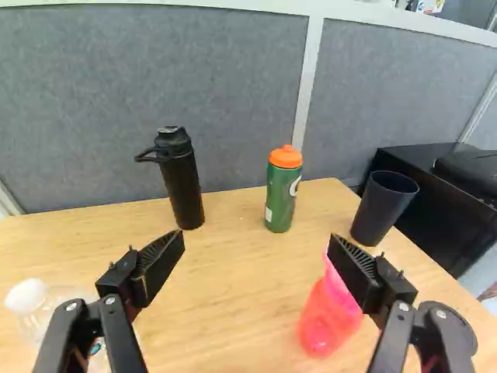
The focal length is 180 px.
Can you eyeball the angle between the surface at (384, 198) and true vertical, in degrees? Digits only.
8

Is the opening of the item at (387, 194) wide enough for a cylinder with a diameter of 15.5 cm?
no

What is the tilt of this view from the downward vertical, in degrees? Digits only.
57

